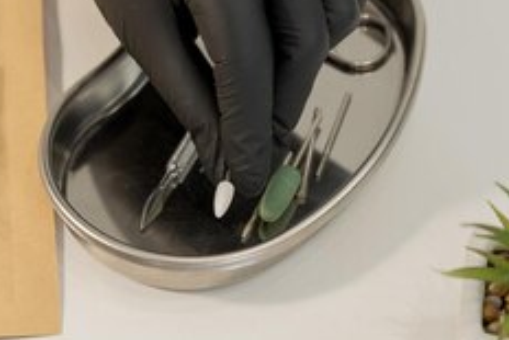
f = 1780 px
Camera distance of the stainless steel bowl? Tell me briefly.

About 75.5 cm.

